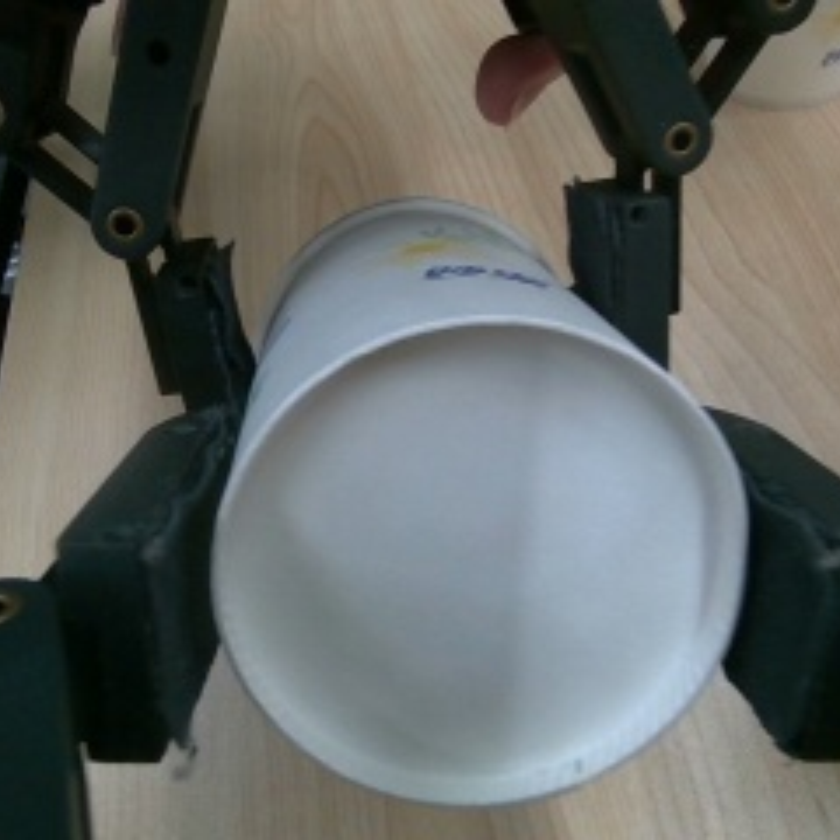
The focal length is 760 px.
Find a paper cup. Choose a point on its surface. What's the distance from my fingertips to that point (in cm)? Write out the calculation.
Where the fingertips would meet: pixel (450, 464), depth ≈ 11.2 cm
Paper cup: pixel (481, 516), depth ≈ 7.3 cm
Forward = object depth - fingertip depth = 7.3 - 11.2 = -3.9 cm
Right of the fingertips ≈ 0.0 cm
Down from the fingertips ≈ 0.3 cm
Distance = sqrt(forward^2 + right^2 + down^2) = sqrt((-3.9)^2 + 0.0^2 + 0.3^2) = 3.9 cm
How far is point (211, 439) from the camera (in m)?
0.09
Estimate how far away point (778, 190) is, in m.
0.25
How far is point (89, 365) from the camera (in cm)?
26.3
